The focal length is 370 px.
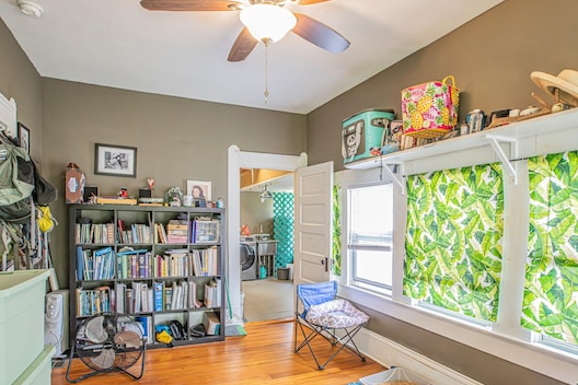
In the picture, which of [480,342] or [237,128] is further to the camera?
[237,128]

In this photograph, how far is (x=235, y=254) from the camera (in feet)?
14.8

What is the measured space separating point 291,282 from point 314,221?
3.71m

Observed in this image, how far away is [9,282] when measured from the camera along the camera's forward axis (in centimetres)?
141

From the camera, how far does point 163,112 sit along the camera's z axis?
4241mm

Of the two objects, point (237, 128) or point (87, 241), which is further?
point (237, 128)

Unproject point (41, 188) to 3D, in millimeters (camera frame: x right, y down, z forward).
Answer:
(-1581, -27, 2433)

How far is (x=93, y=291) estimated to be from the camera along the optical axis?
3698mm

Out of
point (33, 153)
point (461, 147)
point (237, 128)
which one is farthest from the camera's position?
point (237, 128)

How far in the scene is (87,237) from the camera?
12.2 feet

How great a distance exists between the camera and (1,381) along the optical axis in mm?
1194

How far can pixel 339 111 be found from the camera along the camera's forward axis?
13.5 ft

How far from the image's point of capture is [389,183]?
3311 millimetres

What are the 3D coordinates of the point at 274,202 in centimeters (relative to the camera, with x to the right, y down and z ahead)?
(-35, 25, 921)

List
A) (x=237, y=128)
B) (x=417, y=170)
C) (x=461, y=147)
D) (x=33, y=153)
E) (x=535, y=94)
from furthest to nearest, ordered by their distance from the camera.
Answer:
1. (x=237, y=128)
2. (x=33, y=153)
3. (x=417, y=170)
4. (x=461, y=147)
5. (x=535, y=94)

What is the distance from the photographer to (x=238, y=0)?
2.32 meters

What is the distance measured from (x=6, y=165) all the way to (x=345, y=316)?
2.72 meters

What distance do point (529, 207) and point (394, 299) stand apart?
1425mm

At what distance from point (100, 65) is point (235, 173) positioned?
181cm

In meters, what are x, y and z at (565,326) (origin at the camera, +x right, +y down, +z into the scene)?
(1.45, 0.70, 1.90)

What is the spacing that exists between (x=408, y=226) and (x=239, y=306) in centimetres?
248

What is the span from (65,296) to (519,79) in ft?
13.4
